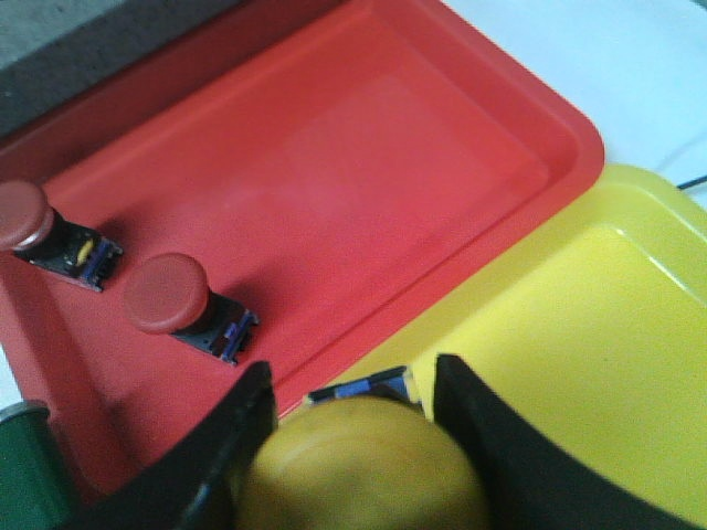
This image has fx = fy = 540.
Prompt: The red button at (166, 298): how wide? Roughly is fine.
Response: 4 centimeters

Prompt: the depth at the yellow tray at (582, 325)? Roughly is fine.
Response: 28 centimeters

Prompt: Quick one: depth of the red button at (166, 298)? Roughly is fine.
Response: 24 centimeters

